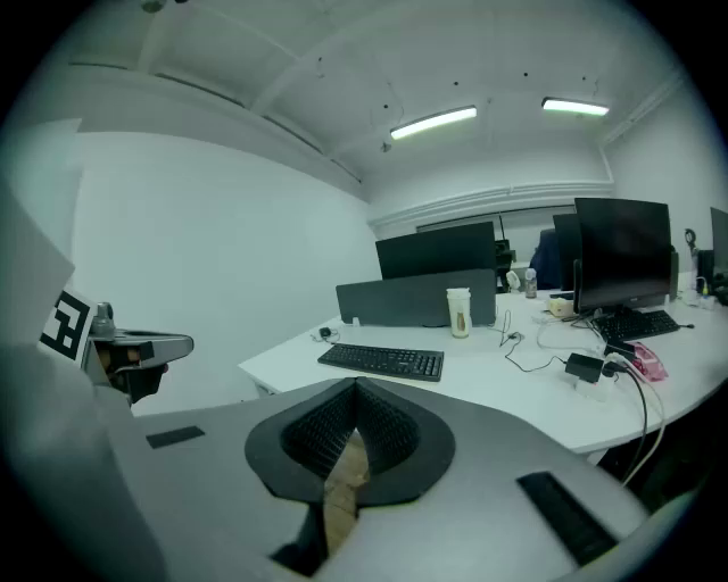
The point at <424, 140> is at a depth of 2.47 m.
Taking depth into account, the point at <239, 251> and the point at <424, 140> are 3.51 m apart.
By my estimate, the point at <370, 171> is 3.43 m from the camera.
In the real scene, the point at <398, 274> and the point at <394, 185> are separated by 3.17 m, point to point.
